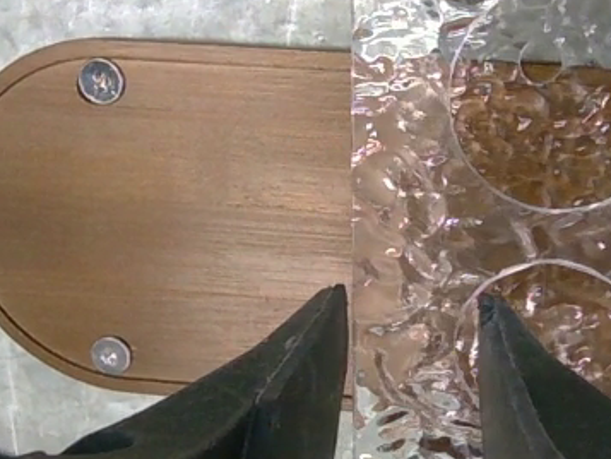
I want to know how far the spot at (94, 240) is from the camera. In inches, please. roughly 8.6 in
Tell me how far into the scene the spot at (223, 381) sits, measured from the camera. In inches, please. roughly 4.0 in
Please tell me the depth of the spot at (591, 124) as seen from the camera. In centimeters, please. roughly 12.2 cm
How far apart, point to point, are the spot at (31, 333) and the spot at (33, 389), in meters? roughly 0.049 m
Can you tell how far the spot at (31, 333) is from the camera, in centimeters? roughly 23.1 cm
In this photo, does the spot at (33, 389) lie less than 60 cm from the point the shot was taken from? yep
